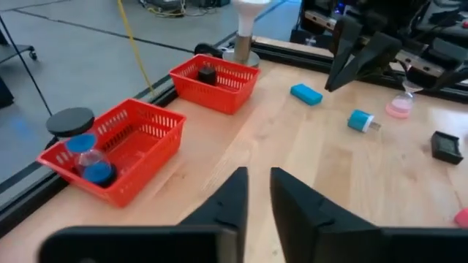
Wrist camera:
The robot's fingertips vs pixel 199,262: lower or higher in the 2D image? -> higher
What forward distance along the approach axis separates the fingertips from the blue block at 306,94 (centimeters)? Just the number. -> 39.2
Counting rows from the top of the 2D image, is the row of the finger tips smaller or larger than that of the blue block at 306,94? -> larger
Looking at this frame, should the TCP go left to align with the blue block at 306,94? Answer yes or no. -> no
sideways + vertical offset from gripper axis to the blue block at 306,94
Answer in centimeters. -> 13.3 to the right and 3.5 down
